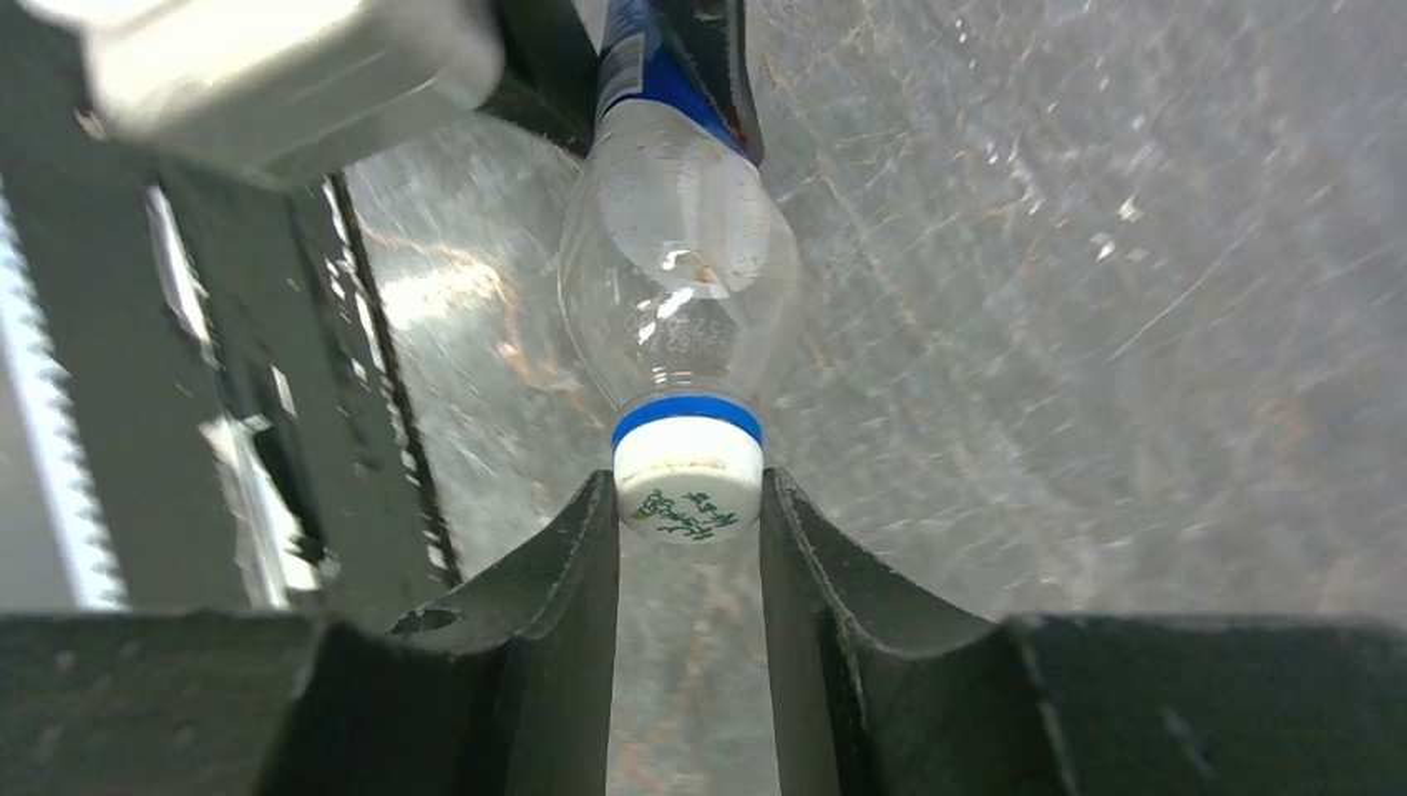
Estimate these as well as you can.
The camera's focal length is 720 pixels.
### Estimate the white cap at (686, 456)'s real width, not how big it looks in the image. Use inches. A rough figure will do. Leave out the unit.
1

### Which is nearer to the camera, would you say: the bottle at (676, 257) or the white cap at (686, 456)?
white cap

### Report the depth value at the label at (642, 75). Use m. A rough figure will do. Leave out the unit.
0.18

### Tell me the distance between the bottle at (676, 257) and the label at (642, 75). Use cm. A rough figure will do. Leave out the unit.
6

